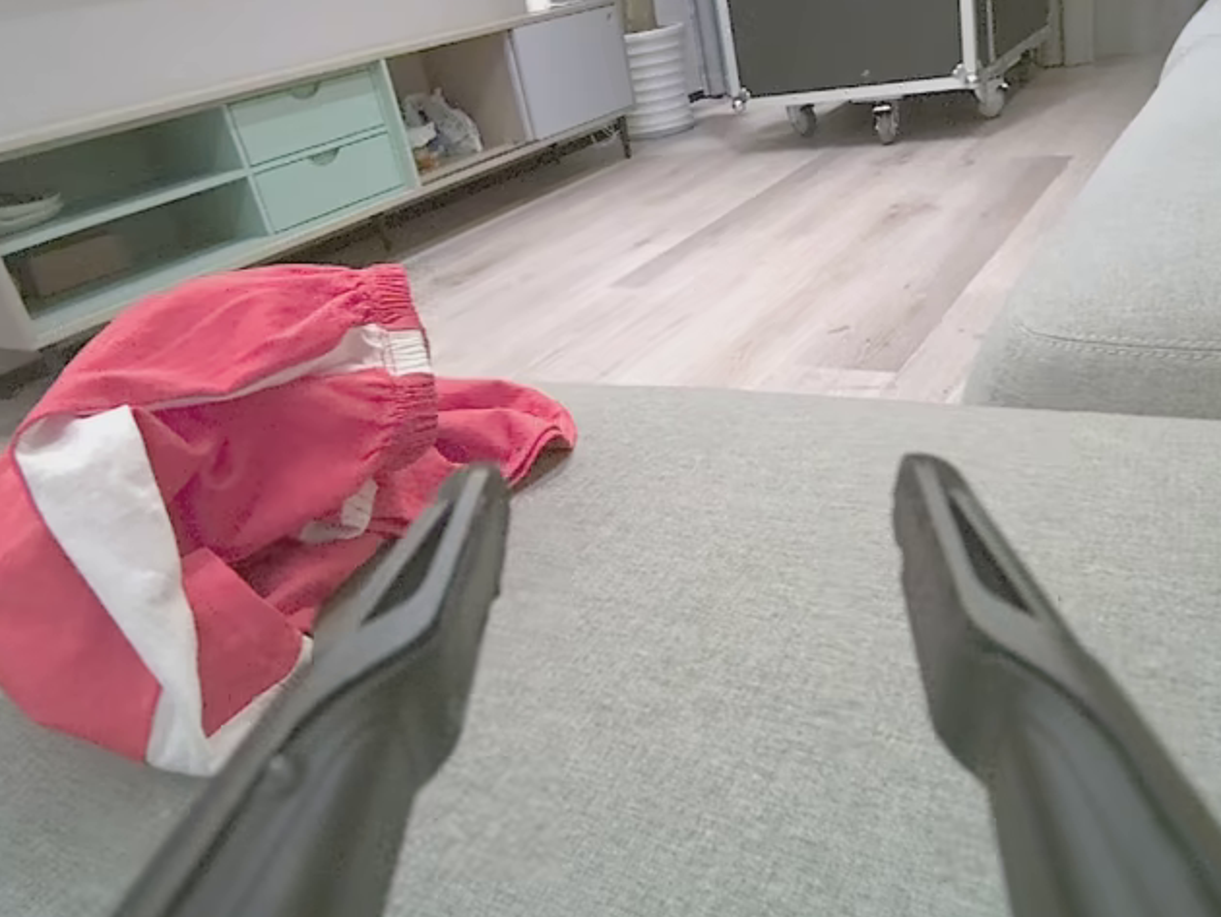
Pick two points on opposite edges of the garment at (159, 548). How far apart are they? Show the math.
Actual span ≈ 17.9 cm
Endpoints: (6, 689), (415, 315)
Apparent span = √((415 − 6)² + (689 − 315)²) = 554 px
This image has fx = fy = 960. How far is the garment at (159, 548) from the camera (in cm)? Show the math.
Distance from the camera = focal length × actual span ÷ apparent span = 960 × 17.9 ÷ 554 = 31.0 cm
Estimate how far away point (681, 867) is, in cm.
23.6
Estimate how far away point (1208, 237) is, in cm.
60.3
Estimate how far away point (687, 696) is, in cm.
28.4
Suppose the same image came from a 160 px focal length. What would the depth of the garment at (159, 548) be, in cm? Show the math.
Distance from the camera = focal length × actual span ÷ apparent span = 160 × 17.9 ÷ 554 = 5.2 cm
